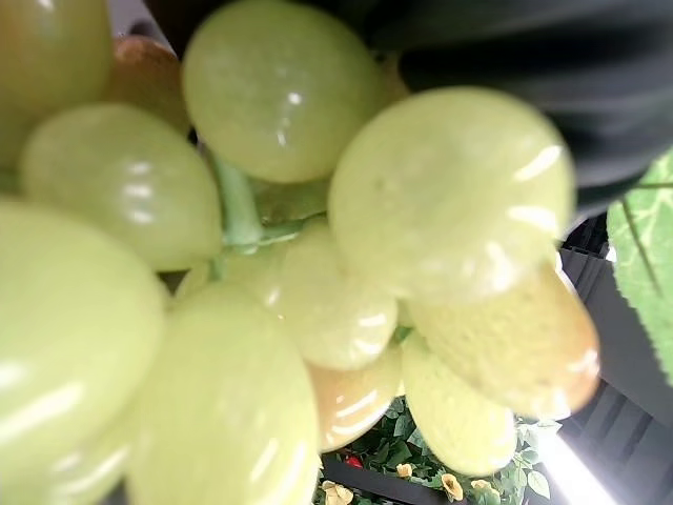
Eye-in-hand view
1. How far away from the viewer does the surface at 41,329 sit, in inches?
Estimated at 1.7 in.
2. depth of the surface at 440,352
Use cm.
Somewhere near 9.0 cm.
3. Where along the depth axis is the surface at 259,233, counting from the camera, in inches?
3.5 in, roughly.
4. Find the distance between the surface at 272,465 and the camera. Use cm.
5.8 cm.
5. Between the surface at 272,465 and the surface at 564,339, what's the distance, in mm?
It comes to 69 mm.
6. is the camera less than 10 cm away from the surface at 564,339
Yes.
